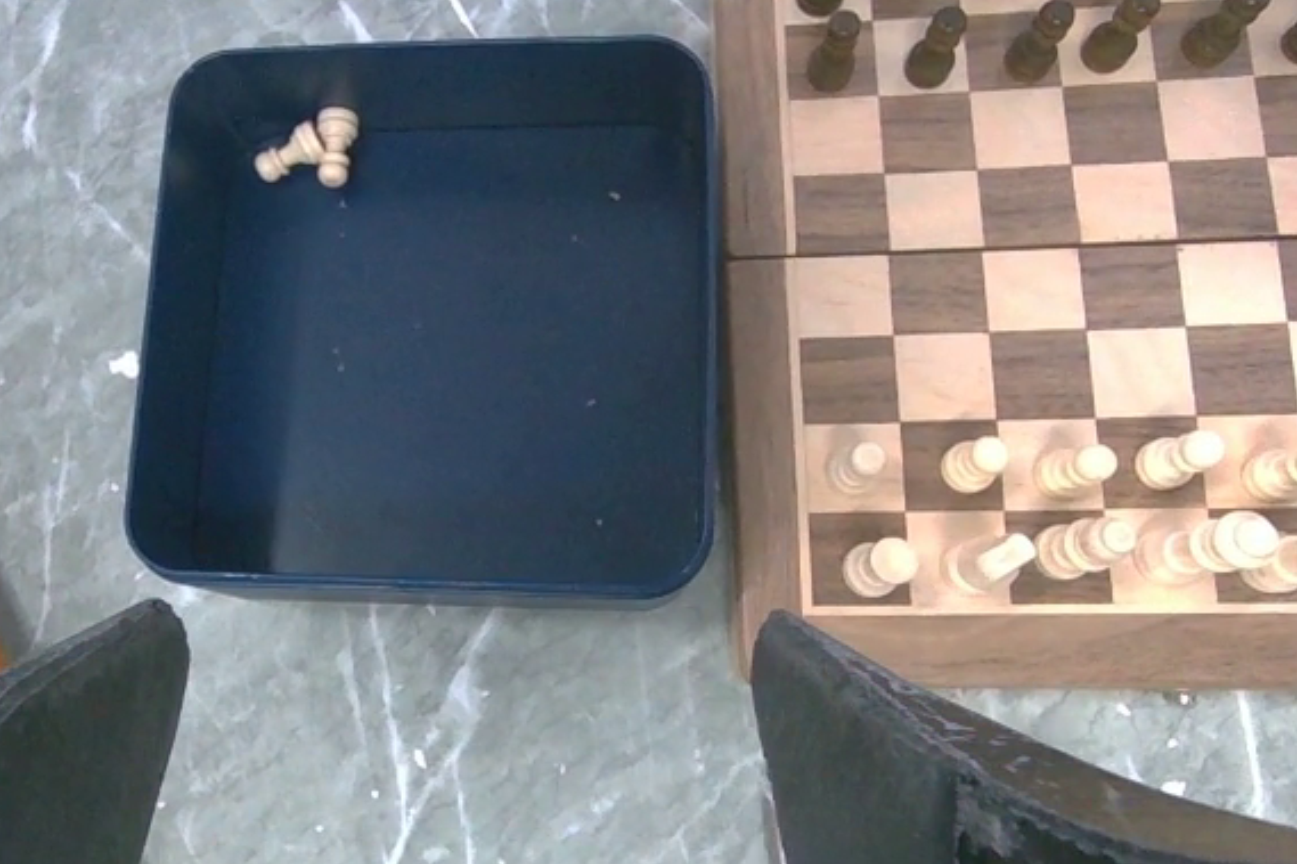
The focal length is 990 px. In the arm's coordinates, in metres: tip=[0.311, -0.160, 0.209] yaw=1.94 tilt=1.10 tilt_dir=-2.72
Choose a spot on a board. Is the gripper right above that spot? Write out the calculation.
Board: at (1143, 254)
Where the gripper would land: (551, 675)
Error right in the image ~ 0.197 m
Error up in the image ~ 0.135 m
Image right, in the arm's axes = (cos(yaw), sin(yaw)) = (cos(1.94), sin(1.94)) = (-0.361, 0.933)
Image up, in the arm's axes = (-sin(yaw), cos(yaw)) = (-0.933, -0.361)
Move = error right * image right + error up * image up = 0.197 * (-0.361, 0.933) + 0.135 * (-0.933, -0.361) = (-0.197, 0.135) m
New position = tip + move = (0.311, -0.160) + (-0.197, 0.135) = (0.114, -0.025) m
Length of the move = sqrt((-0.197)**2 + 0.135**2) = 0.239 m
Lined up (within 0.02 m)? 0.239 >= 0.02, so no
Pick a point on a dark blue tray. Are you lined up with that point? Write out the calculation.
Dark blue tray: at (425, 418)
Where the gripper would land: (551, 675)
Error right in the image ~ -0.047 m
Error up in the image ~ 0.093 m
Image right, in the arm's axes = (cos(yaw), sin(yaw)) = (cos(1.94), sin(1.94)) = (-0.361, 0.933)
Image up, in the arm's axes = (-sin(yaw), cos(yaw)) = (-0.933, -0.361)
Move = error right * image right + error up * image up = -0.047 * (-0.361, 0.933) + 0.093 * (-0.933, -0.361) = (-0.070, -0.077) m
New position = tip + move = (0.311, -0.160) + (-0.070, -0.077) = (0.241, -0.237) m
Length of the move = sqrt((-0.070)**2 + (-0.077)**2) = 0.104 m
Lined up (within 0.02 m)? 0.104 >= 0.02, so no
